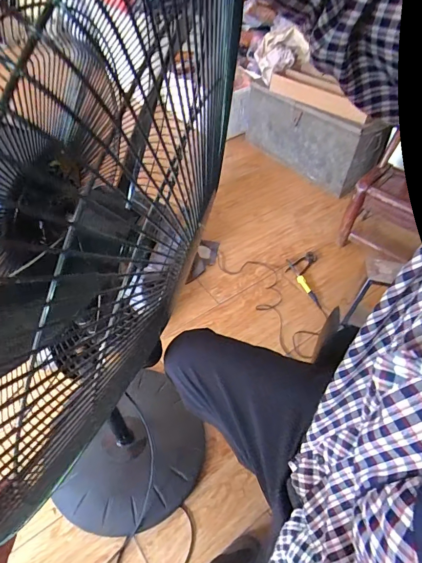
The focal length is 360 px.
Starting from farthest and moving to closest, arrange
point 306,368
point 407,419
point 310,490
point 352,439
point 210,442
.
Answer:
point 210,442 > point 306,368 > point 310,490 > point 352,439 > point 407,419

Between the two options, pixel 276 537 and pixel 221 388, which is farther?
pixel 221 388

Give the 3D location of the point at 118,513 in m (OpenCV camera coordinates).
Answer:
(-0.217, 0.546, 0.858)

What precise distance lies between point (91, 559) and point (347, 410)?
0.800 metres

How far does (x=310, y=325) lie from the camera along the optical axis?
1177 millimetres

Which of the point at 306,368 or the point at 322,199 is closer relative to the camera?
the point at 306,368

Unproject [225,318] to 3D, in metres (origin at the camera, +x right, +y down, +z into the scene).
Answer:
(0.050, 0.127, 1.250)

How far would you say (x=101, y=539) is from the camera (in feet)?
2.797

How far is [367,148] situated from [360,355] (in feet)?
3.685

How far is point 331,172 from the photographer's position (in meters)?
1.403

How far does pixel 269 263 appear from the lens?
1.356 m

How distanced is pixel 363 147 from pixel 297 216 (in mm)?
343

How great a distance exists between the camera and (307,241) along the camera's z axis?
1370 mm

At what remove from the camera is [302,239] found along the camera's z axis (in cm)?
138.1

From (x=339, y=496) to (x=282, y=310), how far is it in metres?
0.894

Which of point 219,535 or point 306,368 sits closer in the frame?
point 306,368

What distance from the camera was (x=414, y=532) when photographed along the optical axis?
0.647 ft

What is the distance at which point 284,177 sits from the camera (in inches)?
62.48

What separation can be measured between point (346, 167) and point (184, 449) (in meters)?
1.086

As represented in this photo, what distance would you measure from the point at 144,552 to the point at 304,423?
0.583 meters

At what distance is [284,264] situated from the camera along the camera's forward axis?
1339mm

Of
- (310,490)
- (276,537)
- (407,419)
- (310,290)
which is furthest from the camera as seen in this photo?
(310,290)

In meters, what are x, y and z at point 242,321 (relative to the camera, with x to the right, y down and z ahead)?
(0.105, 0.136, 1.229)
